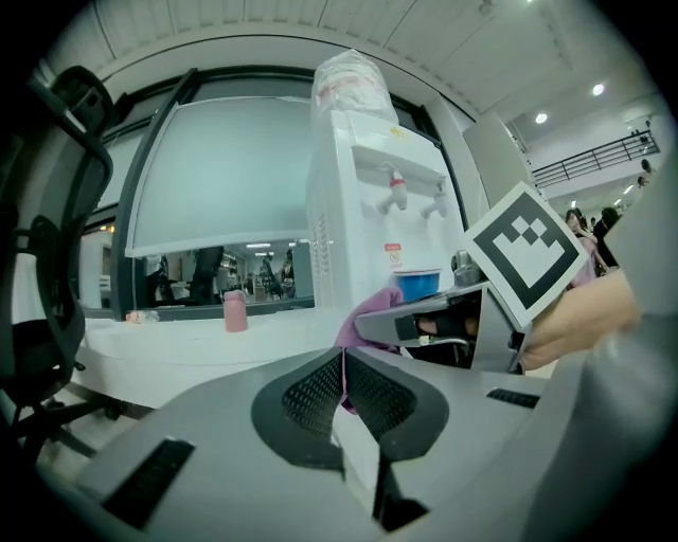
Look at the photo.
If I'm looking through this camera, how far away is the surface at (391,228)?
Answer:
The surface at (391,228) is at a depth of 26.6 cm.
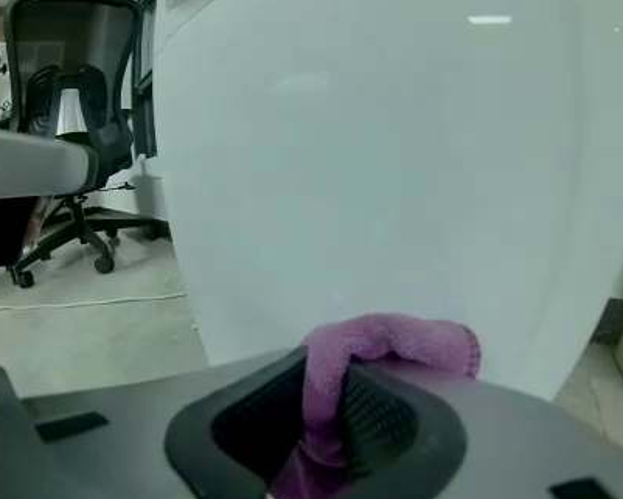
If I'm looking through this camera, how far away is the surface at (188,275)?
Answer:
The surface at (188,275) is at a depth of 19.7 cm.
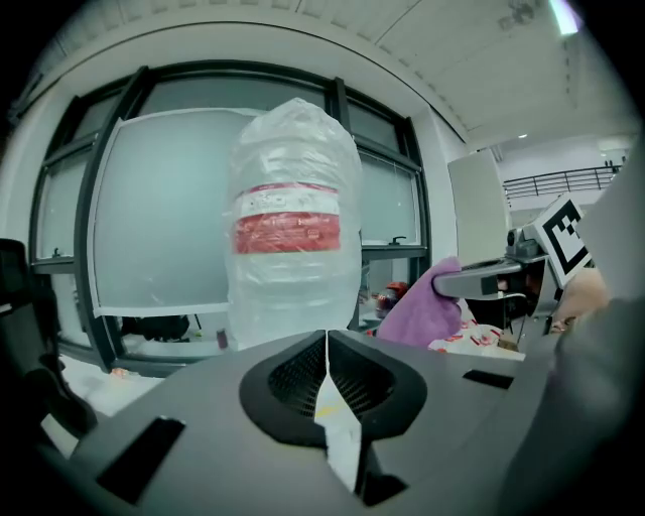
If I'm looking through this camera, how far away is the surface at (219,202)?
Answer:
The surface at (219,202) is at a depth of 67.3 cm.
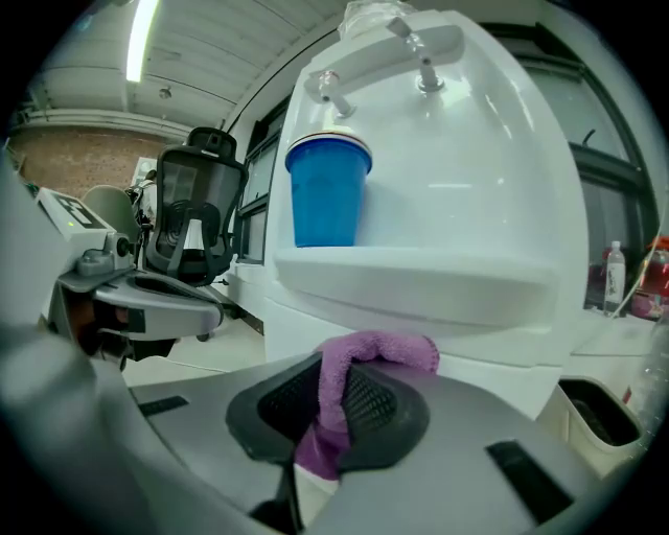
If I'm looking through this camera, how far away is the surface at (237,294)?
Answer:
The surface at (237,294) is at a depth of 106.6 cm.
